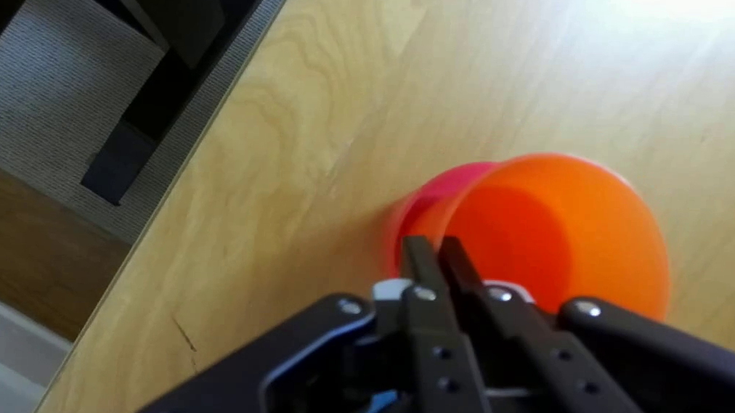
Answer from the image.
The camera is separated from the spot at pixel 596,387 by 9.0cm.
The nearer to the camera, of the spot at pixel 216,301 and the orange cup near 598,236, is the orange cup near 598,236.
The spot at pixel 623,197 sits 18.0cm from the camera.
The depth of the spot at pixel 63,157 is 98.1cm.
